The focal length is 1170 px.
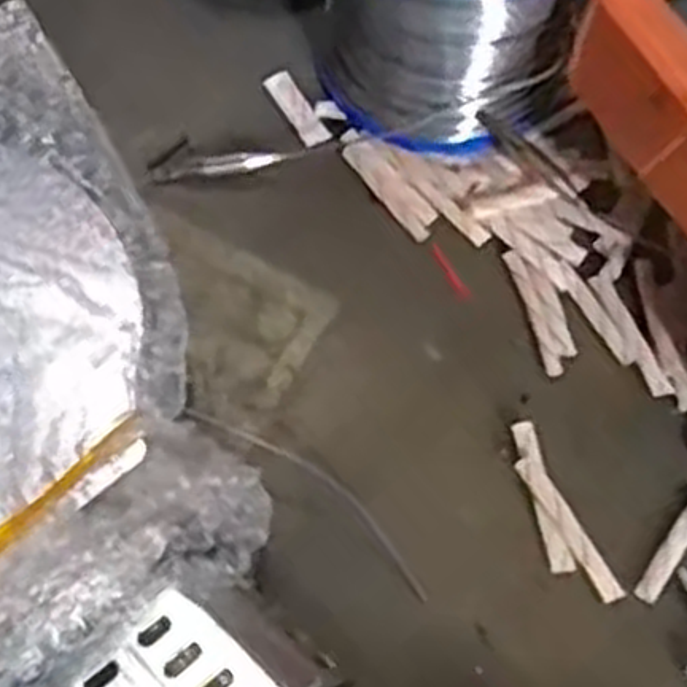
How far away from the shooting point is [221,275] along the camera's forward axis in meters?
0.292

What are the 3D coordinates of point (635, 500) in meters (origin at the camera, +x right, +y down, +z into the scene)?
(0.066, 0.036, 0.275)

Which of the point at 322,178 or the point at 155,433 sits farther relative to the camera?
the point at 322,178

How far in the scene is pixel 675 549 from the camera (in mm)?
267

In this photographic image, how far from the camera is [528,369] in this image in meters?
0.286

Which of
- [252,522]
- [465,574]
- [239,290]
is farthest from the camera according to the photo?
[239,290]

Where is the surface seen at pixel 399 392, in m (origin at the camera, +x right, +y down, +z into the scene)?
(0.013, 0.012, 0.283)

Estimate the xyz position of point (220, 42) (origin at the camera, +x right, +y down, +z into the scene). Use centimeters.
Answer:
(-3.4, -8.4, 32.6)

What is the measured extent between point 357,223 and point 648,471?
9.3cm

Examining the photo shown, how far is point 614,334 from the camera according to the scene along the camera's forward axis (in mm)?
289

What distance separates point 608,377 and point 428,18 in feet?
0.317

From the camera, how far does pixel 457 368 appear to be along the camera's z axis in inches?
11.29

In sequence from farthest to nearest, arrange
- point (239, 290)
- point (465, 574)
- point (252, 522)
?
point (239, 290) > point (465, 574) > point (252, 522)

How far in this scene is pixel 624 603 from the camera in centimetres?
26.2

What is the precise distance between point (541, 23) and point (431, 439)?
0.101 metres

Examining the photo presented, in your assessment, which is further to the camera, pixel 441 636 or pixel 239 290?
pixel 239 290

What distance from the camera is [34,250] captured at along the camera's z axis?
254 millimetres

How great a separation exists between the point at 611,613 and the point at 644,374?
0.192 ft

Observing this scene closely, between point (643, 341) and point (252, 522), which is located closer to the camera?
point (252, 522)

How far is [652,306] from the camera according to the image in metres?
0.294

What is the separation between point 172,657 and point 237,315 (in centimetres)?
10.4

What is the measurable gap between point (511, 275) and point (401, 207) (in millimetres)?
33

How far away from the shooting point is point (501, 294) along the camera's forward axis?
295mm
